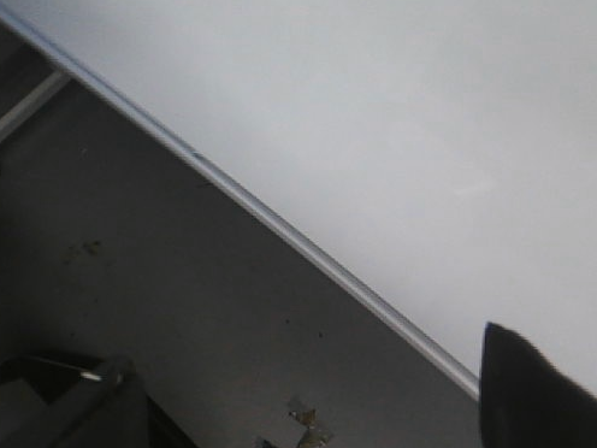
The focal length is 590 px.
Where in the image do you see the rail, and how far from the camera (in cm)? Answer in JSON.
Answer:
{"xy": [285, 229], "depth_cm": 48.0}

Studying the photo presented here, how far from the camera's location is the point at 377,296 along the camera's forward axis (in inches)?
18.11

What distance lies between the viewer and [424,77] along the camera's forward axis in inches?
13.82

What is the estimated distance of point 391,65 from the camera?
14.13 inches

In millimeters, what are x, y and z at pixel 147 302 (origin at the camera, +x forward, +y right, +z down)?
(1132, -287, 150)

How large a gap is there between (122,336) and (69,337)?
0.313 feet

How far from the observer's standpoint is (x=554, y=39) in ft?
0.990

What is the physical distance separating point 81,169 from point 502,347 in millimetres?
1226

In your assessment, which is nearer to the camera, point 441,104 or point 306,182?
point 441,104

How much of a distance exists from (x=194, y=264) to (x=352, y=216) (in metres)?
0.769

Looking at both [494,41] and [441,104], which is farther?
[441,104]

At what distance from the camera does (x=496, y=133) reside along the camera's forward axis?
0.341 metres

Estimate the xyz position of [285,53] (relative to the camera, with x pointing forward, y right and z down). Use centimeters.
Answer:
(39.8, -0.8, -11.4)

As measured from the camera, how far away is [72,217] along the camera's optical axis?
1.190 m

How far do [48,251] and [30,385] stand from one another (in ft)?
1.128

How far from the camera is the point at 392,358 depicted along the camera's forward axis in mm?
1095

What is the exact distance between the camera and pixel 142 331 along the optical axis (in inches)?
43.77

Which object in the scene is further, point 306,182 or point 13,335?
point 13,335
